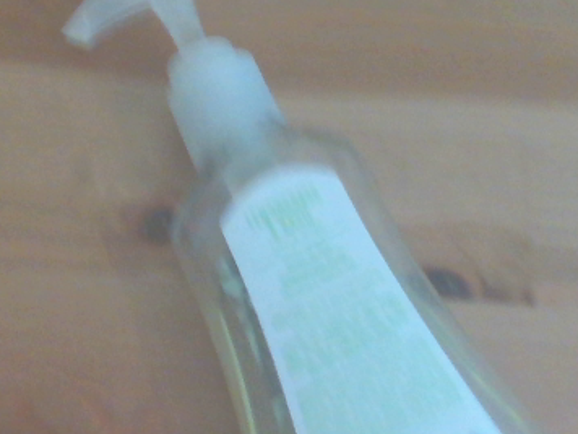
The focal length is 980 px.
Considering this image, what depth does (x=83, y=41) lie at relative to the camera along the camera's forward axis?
28.7 centimetres

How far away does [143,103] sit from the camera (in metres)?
0.28

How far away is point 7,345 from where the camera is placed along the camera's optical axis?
0.845ft

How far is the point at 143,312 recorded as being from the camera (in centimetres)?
26.3

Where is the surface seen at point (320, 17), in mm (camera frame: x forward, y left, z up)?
(301, -10, 61)

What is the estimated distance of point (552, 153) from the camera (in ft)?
0.95

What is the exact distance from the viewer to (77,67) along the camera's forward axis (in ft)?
0.93

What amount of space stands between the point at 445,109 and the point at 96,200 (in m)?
0.10

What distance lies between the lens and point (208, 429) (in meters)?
0.25

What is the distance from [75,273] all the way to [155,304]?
0.076 feet

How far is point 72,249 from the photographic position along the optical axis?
0.27 meters

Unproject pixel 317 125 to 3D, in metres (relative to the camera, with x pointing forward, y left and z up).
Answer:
(0.284, -0.008, 0.026)

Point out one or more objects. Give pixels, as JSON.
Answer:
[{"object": "sanitizer", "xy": [366, 412]}]

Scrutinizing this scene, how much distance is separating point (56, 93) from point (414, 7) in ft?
0.37
